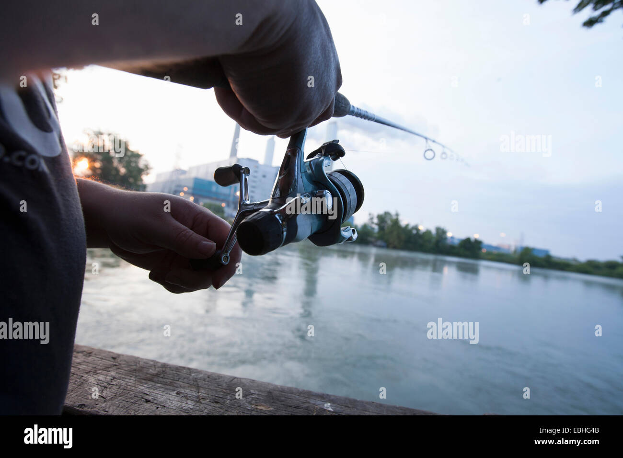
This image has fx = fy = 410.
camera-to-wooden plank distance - 87.7 cm.
